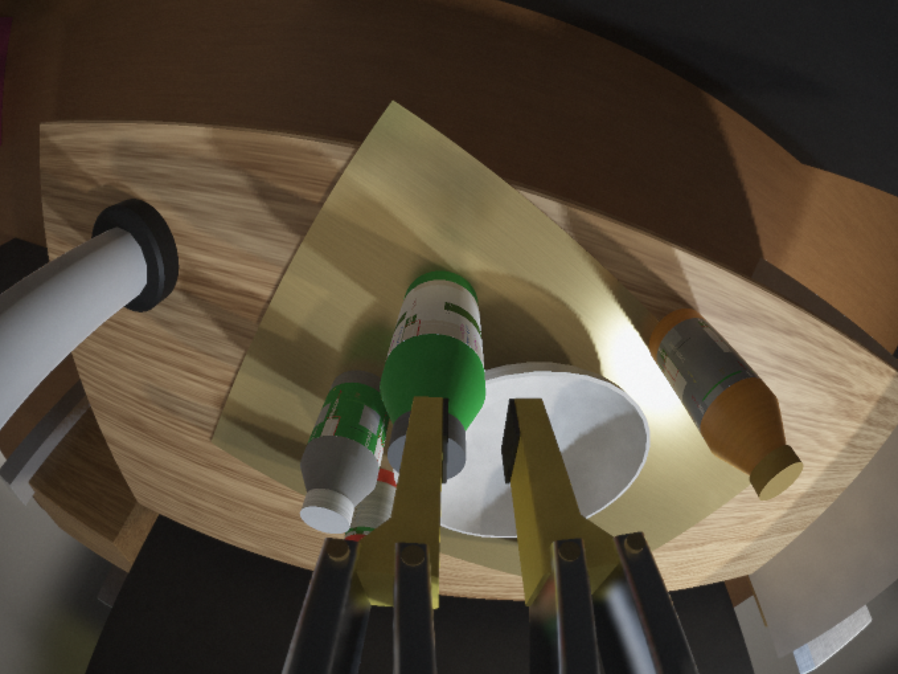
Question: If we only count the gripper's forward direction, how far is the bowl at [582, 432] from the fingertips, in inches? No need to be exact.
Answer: I'd say 5 inches.

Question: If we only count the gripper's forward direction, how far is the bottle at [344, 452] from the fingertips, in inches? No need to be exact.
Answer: I'd say 2 inches.

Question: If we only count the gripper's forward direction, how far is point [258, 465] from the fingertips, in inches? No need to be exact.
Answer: I'd say 6 inches.

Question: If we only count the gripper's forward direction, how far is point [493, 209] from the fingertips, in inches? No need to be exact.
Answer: I'd say 5 inches.

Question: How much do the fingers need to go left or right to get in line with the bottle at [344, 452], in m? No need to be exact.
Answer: My estimate is 0.07 meters left.

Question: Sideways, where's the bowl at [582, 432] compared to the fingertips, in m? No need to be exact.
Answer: Looks like 0.10 meters right.

